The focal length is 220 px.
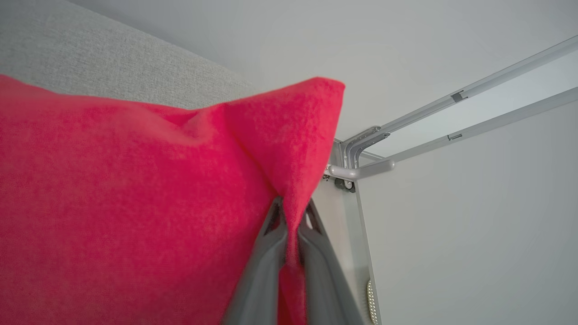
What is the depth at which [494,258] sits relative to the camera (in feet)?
1.709

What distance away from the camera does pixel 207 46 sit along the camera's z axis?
497 mm

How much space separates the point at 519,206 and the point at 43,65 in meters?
0.835

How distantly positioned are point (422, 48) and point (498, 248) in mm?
518

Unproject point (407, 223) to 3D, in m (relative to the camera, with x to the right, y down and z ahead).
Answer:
(0.387, 0.141, 0.716)

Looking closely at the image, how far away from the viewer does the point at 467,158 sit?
0.629m

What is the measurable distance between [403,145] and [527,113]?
0.412 m

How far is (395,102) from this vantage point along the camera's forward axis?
2.319 ft

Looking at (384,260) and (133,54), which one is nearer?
(133,54)

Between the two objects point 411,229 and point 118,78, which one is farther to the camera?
point 411,229

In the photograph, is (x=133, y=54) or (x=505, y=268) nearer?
(x=133, y=54)

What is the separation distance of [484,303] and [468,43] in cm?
61.7

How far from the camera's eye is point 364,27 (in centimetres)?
46.9

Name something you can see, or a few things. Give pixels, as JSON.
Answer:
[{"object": "garment", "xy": [136, 203]}]

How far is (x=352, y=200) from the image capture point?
3.306 ft

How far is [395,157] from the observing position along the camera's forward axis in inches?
31.39

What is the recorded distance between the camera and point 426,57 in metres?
0.546

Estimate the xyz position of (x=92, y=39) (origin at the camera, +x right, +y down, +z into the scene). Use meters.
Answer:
(-0.173, -0.125, 0.189)
